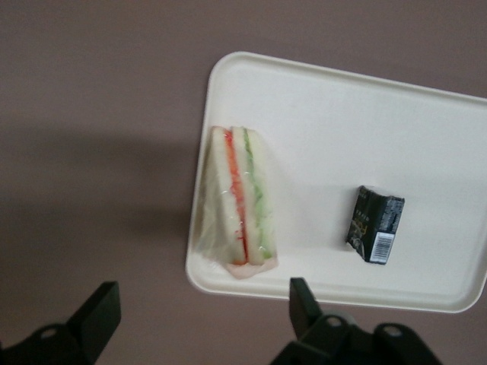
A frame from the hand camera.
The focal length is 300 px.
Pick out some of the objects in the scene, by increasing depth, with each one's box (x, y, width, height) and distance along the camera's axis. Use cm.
wrapped sandwich: [200, 127, 77, 151]; 27.0 cm
small black box: [346, 186, 59, 79]; 30.0 cm
white tray: [186, 52, 301, 260]; 33.3 cm

